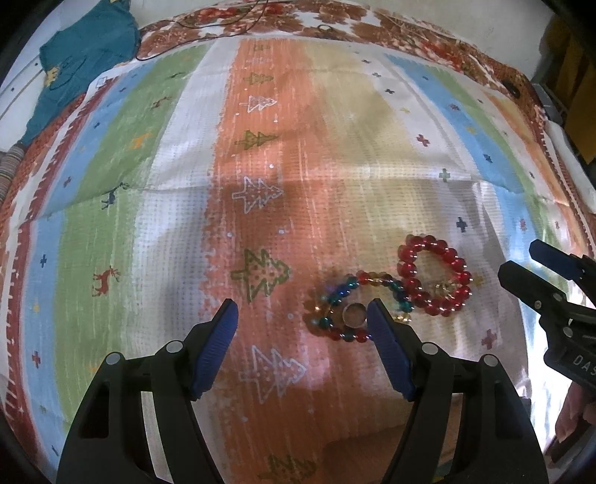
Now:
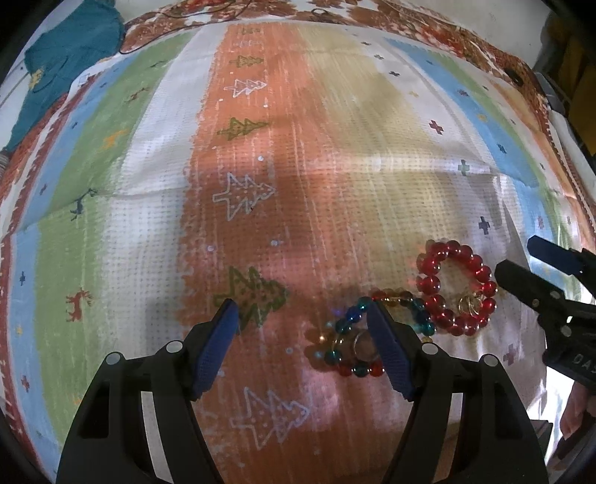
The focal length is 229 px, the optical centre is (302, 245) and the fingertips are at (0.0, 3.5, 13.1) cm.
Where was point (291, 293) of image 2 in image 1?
[293, 271]
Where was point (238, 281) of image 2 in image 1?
[252, 260]
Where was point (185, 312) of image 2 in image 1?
[207, 284]
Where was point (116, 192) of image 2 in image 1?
[147, 187]
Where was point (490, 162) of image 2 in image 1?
[473, 170]
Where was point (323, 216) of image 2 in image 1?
[321, 213]
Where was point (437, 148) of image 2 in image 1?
[421, 159]
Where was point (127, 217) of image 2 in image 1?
[158, 208]
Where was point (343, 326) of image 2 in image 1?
[335, 299]
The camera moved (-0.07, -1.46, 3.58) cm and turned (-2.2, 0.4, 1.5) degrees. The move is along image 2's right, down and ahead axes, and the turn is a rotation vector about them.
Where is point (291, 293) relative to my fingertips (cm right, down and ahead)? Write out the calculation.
Same point in image 1: (293, 271)
Lens distortion: small
Without the rotation = (293, 271) rotated by (2.2, -0.4, -1.5) degrees = (292, 262)
Parallax in y = 262 − 293 = -31 px
Pixels from centre = 262 − 245 = 17 px
Depth = (focal length × move down − pixels from centre × move ahead) ÷ parallax = (229 × (-1.46) − 17 × 3.58) ÷ (-31) = (-334.34 − 60.86) ÷ (-31) = -395.2 ÷ (-31) = 12.7 cm
Right of the camera = (x − centre x) × depth ÷ focal length = (291 − 302) × 12.7 ÷ 229 = -0.6 cm
Down from the camera = (y − centre y) × depth ÷ focal length = (293 − 245) × 12.7 ÷ 229 = 2.7 cm
From the fingertips = (right, down, depth) − fingertips = (-0.6, 2.7, 12.7) − (0.0, 3.5, 13.1) = (-0.6, -0.8, -0.4) cm
Between the fingers? yes
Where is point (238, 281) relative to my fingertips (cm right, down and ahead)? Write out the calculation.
Same point in image 1: (252, 260)
Lens distortion: small
Without the rotation = (252, 260) rotated by (2.2, -0.4, -1.5) degrees = (251, 253)
Parallax in y = 253 − 281 = -28 px
Pixels from centre = 253 − 245 = 8 px
Depth = (focal length × move down − pixels from centre × move ahead) ÷ parallax = (229 × (-1.46) − 8 × 3.58) ÷ (-28) = (-334.34 − 28.64) ÷ (-28) = -362.98 ÷ (-28) = 13.0 cm
Right of the camera = (x − centre x) × depth ÷ focal length = (238 − 302) × 13.0 ÷ 229 = -3.6 cm
Down from the camera = (y − centre y) × depth ÷ focal length = (281 − 245) × 13.0 ÷ 229 = 2.0 cm
From the fingertips = (right, down, depth) − fingertips = (-3.6, 2.0, 13.0) − (0.0, 3.5, 13.1) = (-3.6, -1.5, -0.1) cm
Between the fingers? maybe
